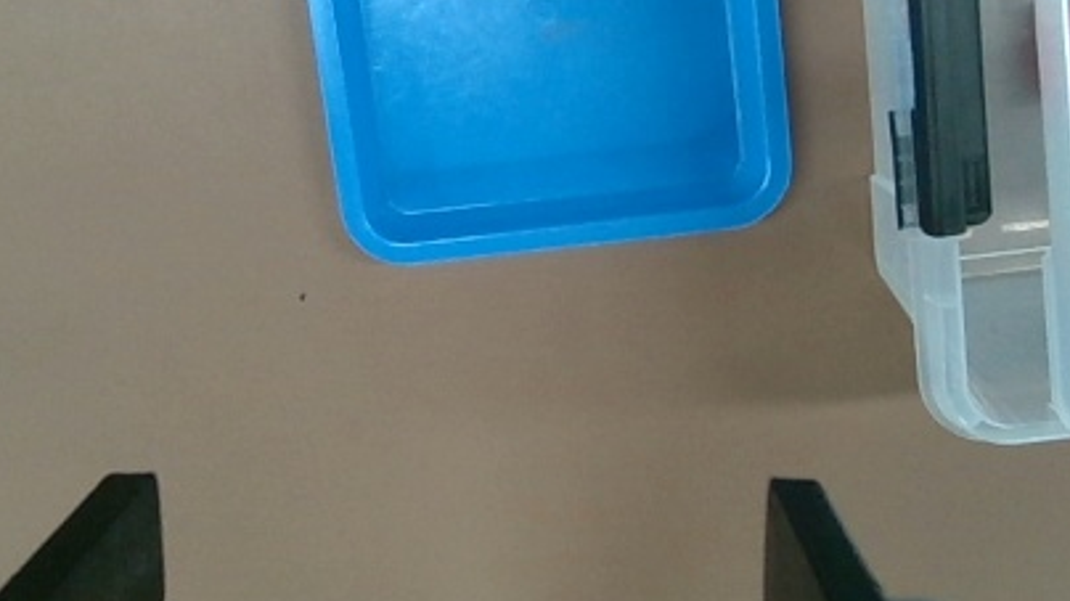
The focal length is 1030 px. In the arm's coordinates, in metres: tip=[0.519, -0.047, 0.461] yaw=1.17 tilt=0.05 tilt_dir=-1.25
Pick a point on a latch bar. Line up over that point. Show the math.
Latch bar: pixel (936, 25)
Spot straight below the gripper: (540, 161)
Offset right in the picture ~ 0.175 m
Offset up in the picture ~ 0.080 m
Picture right, in the arm's axes = (cos(yaw), sin(yaw)) = (cos(1.17), sin(1.17)) = (0.390, 0.921)
Picture up, in the arm's axes = (-sin(yaw), cos(yaw)) = (-0.921, 0.390)
Move = offset right * picture right + offset up * picture up = 0.175 * (0.390, 0.921) + 0.080 * (-0.921, 0.390) = (-0.005, 0.192) m
Target = tip + move = (0.519, -0.047) + (-0.005, 0.192) = (0.514, 0.145) m
Length of the move = sqrt((-0.005)**2 + 0.192**2) = 0.192 m
Lined up already (within 0.02 m)? 0.192 >= 0.02, so no
